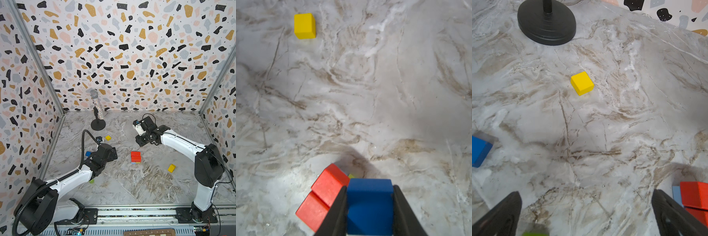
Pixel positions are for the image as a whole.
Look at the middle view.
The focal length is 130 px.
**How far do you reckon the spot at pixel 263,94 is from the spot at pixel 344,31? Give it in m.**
About 0.167 m.

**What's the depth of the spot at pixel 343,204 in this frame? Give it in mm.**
Roughly 77 mm.

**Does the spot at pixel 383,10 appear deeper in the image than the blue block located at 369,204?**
Yep

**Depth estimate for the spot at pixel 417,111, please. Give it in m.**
Around 0.198 m.

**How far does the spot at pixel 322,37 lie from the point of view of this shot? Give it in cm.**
It's 23.2 cm away.

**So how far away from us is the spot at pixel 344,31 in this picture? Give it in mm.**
227 mm or so.

